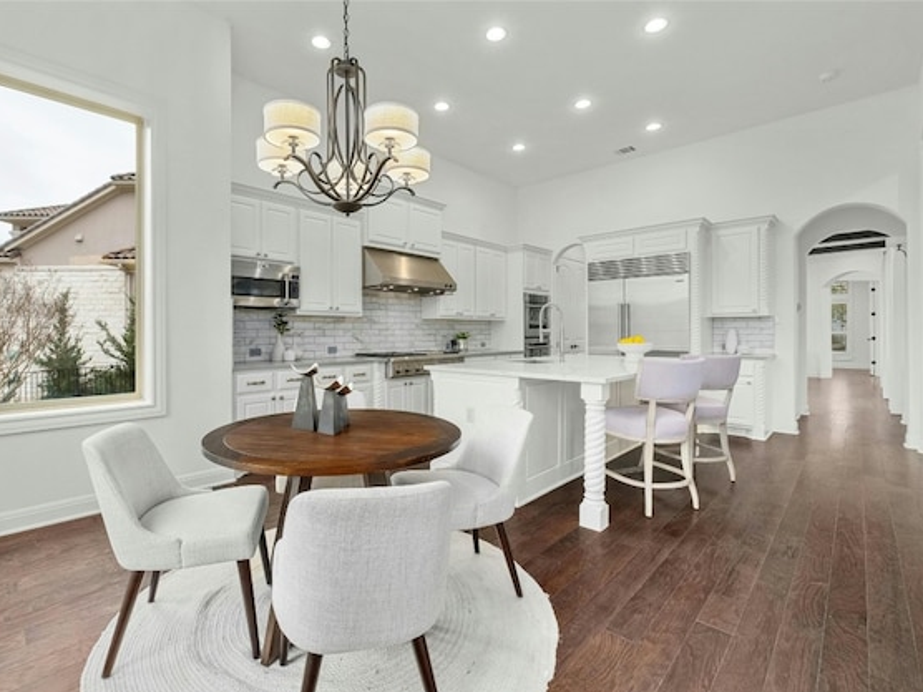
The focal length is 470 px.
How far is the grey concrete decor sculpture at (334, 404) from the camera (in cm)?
187.5
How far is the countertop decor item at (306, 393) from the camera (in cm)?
193.1
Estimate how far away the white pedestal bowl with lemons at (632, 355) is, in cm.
365.8
